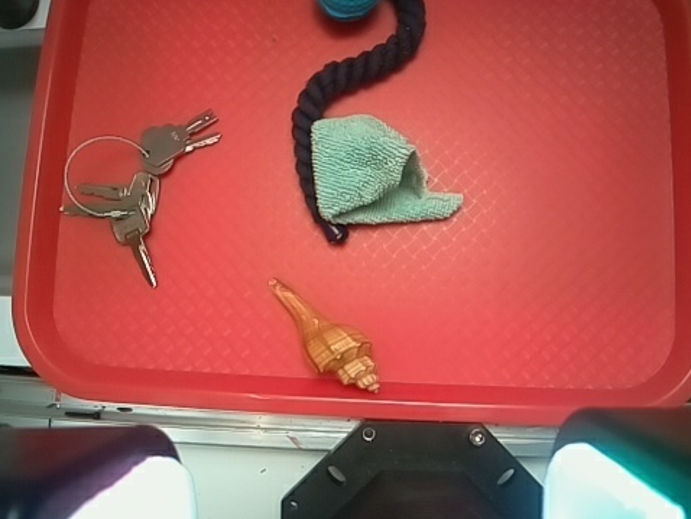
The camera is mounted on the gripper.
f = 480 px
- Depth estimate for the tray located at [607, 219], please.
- Approx. 0.282 metres
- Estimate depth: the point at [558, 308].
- Approx. 0.277 metres
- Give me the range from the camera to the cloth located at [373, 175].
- Approx. 0.254 metres
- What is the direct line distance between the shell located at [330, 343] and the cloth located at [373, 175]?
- Approx. 0.094 metres
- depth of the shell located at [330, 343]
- Approx. 0.263 metres
